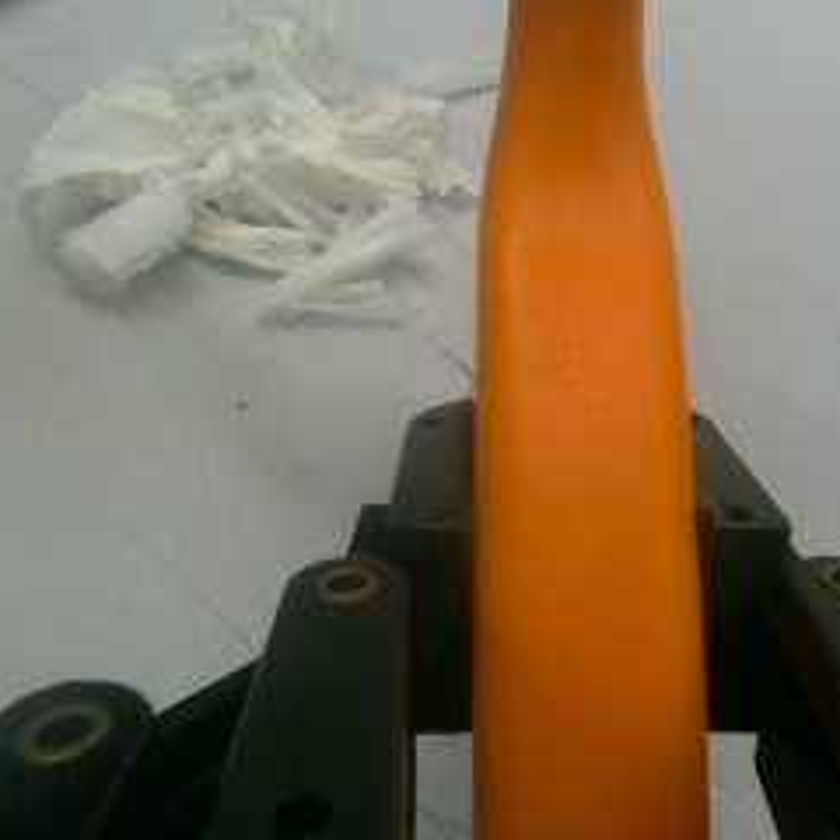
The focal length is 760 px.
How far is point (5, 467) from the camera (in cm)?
21.4
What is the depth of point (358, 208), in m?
0.23
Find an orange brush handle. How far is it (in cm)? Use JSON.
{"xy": [593, 743], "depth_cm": 7.1}
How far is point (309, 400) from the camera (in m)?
0.22
